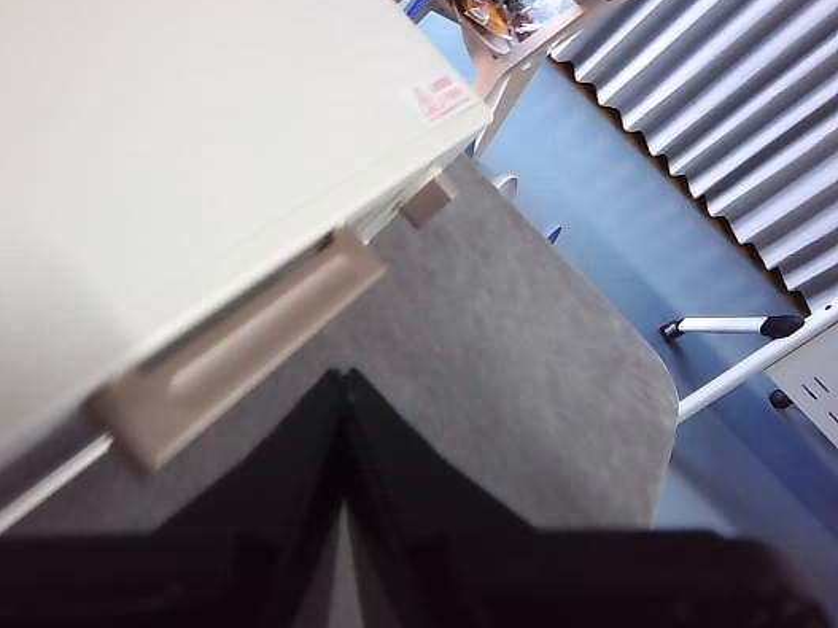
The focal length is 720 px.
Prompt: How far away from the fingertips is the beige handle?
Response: 117 millimeters

